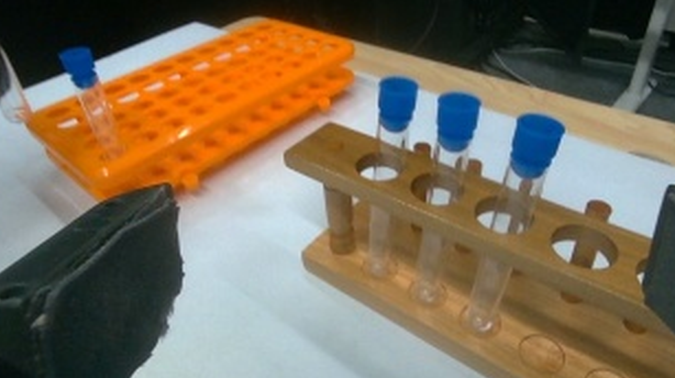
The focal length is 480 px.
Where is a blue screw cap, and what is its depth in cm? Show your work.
Position in the image: (458, 104)
Endpoints: (459, 93), (459, 150)
Size in pixels = 150 − 93 = 57 px
Real size ≈ 2.2 cm
Distance = focal length × real size ÷ size in pixels = 480 × 2.2 ÷ 57 = 18.5 cm
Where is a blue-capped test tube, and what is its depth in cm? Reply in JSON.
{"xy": [539, 128], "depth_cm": 16.1}
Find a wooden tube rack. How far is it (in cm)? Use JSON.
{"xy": [581, 350], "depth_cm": 21.4}
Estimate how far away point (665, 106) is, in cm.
154.3
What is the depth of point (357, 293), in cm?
25.9
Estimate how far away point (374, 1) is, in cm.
152.9
